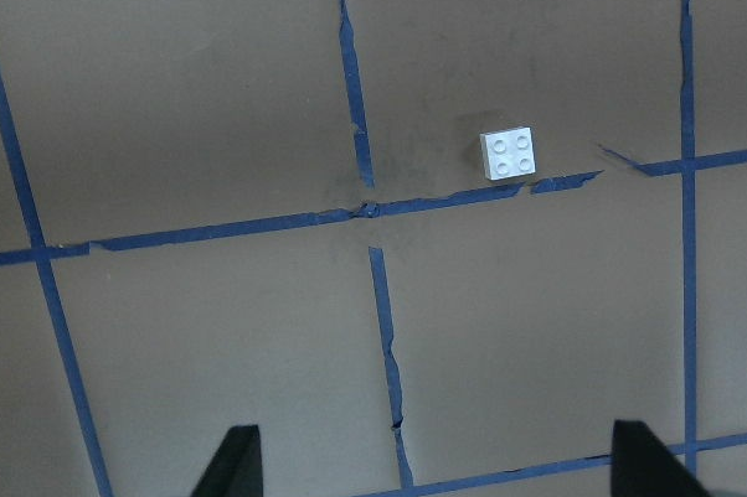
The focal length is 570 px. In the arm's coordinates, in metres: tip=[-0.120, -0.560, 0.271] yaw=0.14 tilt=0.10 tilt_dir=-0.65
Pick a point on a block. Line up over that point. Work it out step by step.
Block: at (508, 154)
Going straight down, the gripper lands at: (381, 247)
Offset right in the picture ≈ 0.088 m
Offset up in the picture ≈ 0.068 m
Picture right, in the arm's axes = (cos(yaw), sin(yaw)) = (cos(0.14), sin(0.14)) = (0.990, 0.140)
Picture up, in the arm's axes = (-sin(yaw), cos(yaw)) = (-0.140, 0.990)
Move = offset right × picture right + offset up × picture up = 0.088 × (0.990, 0.140) + 0.068 × (-0.140, 0.990) = (0.078, 0.080) m
New position = tip + move = (-0.120, -0.560) + (0.078, 0.080) = (-0.042, -0.480) m
Length of the move = √(0.078² + 0.080²) = 0.112 m
Lined up before the move (within 0.02 m)? 0.112 ≥ 0.02, so no
